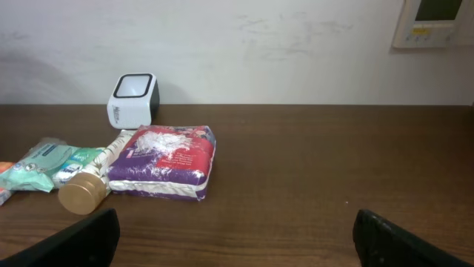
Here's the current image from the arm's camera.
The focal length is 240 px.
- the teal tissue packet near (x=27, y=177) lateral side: left
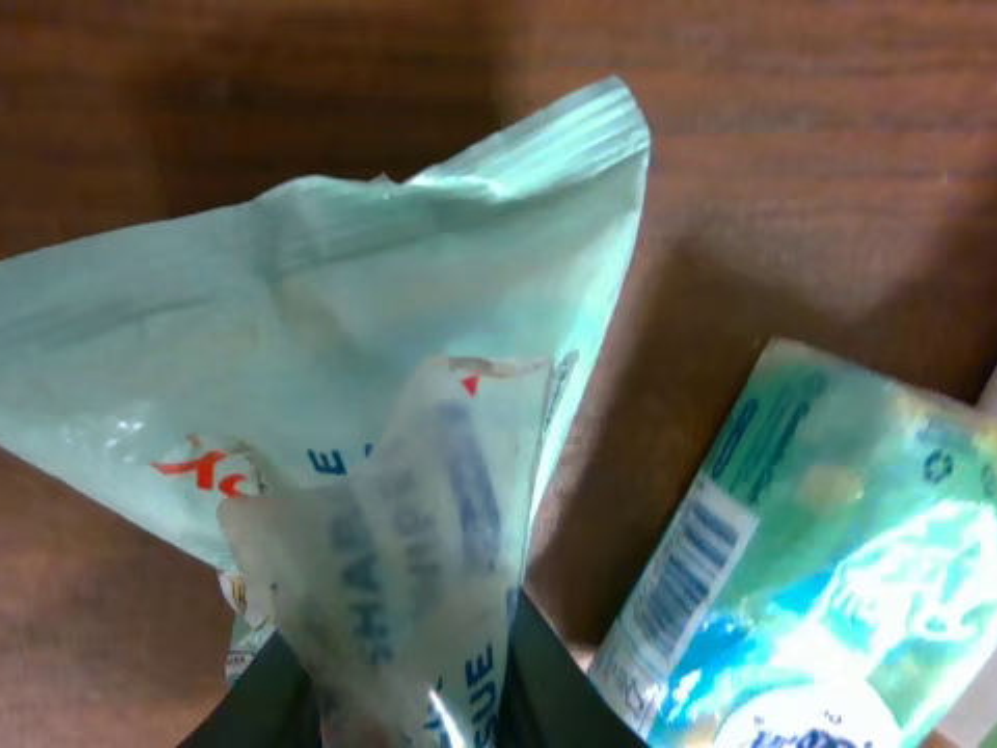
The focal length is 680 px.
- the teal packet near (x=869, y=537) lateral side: right
